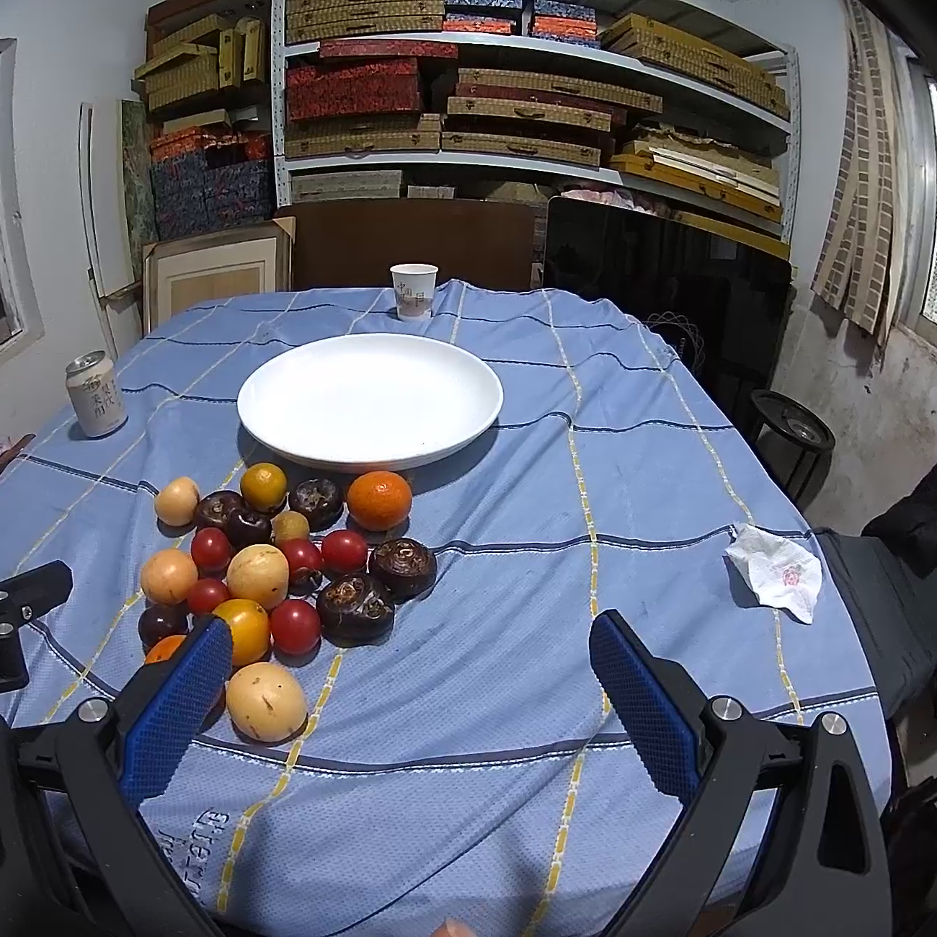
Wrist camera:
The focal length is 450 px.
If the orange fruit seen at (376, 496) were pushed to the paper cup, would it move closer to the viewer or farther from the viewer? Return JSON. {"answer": "farther"}
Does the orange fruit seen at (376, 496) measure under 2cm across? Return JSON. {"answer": false}
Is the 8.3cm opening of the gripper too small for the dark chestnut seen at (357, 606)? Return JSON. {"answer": false}
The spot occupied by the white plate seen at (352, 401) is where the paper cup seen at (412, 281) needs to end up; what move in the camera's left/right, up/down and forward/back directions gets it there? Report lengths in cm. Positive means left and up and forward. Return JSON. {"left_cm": 6.2, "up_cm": -22.3, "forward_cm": -16.5}
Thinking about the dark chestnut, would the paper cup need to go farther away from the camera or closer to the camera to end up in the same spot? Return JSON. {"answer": "closer"}
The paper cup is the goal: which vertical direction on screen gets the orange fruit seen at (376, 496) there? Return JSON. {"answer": "up"}
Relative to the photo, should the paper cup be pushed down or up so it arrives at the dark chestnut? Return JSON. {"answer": "down"}
